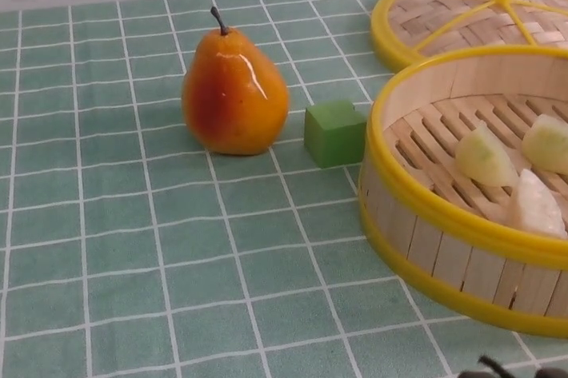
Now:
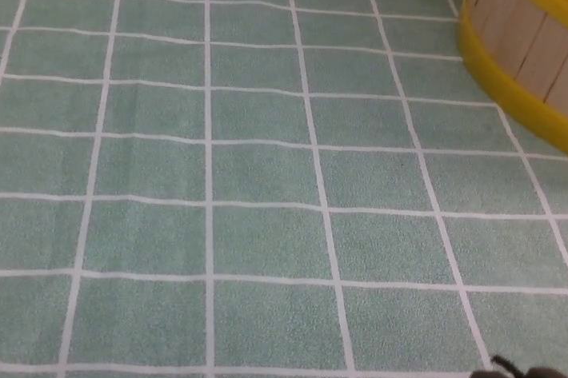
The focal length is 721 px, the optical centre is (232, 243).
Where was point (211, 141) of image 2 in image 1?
[179, 364]
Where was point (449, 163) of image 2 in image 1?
[368, 342]
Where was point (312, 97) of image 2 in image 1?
[253, 301]
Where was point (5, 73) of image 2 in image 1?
[6, 336]
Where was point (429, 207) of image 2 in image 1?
out of view
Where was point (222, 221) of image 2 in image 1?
out of view
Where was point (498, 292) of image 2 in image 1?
out of view
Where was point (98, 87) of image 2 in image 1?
[82, 332]
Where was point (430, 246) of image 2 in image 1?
out of view
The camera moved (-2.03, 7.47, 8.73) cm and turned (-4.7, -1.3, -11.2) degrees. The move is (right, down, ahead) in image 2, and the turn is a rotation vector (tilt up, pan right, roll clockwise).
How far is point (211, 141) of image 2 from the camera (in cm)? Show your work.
Match in image 1: (179, 364)
Lens distortion: small
Without the rotation = (179, 364) rotated by (4.7, 1.3, 11.2) degrees = (179, 293)
Parallax in y = 293 - 141 = 152 px
Pixels from centre = 293 - 243 = 50 px
Depth = (focal length · move down - pixels from centre · move ahead) / parallax = (721 · 7.47 - 50 · 8.73) / 152 = (5385.87 - 436.5) / 152 = 4949.37 / 152 = 32.6 cm
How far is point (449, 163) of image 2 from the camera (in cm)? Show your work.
Match in image 1: (368, 342)
Lens distortion: small
Without the rotation = (368, 342) rotated by (4.7, 1.3, 11.2) degrees = (368, 309)
Parallax in y = 309 - 163 = 146 px
Pixels from centre = 309 - 243 = 66 px
Depth = (focal length · move down - pixels from centre · move ahead) / parallax = (721 · 7.47 - 66 · 8.73) / 146 = (5385.87 - 576.18) / 146 = 4809.69 / 146 = 32.9 cm
